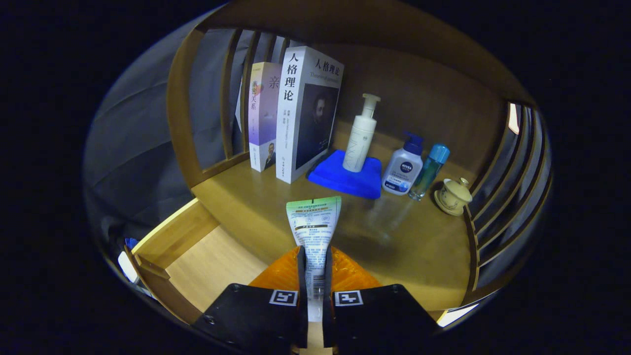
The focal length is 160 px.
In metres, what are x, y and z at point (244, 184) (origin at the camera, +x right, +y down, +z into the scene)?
(-0.134, 0.000, 0.269)

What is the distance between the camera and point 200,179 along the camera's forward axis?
0.804ft

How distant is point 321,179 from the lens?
0.29 metres

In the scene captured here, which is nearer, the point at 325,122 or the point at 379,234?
the point at 379,234

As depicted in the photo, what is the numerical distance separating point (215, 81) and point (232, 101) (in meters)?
0.17

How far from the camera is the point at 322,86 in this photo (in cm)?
21.6

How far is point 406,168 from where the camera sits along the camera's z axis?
0.833 feet

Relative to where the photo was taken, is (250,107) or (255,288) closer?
(255,288)

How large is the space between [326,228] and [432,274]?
0.18 meters

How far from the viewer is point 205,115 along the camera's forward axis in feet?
1.80

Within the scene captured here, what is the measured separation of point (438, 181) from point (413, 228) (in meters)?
0.19

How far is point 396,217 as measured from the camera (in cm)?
24.4

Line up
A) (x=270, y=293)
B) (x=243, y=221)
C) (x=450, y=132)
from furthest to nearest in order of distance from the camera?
(x=450, y=132)
(x=243, y=221)
(x=270, y=293)

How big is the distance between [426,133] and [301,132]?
0.883ft

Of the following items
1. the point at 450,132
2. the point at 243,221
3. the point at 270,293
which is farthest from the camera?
the point at 450,132

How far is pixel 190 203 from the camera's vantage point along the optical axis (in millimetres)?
225

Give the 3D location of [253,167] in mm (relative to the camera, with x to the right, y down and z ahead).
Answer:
(-133, -39, 306)

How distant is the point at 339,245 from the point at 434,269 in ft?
0.51

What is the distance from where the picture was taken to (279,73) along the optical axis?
0.20m

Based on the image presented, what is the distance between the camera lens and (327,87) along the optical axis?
0.23 metres

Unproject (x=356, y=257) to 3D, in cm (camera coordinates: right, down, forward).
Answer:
(4.6, 10.5, 18.0)

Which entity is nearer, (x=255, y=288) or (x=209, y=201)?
(x=255, y=288)

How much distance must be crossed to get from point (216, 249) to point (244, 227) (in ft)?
0.48
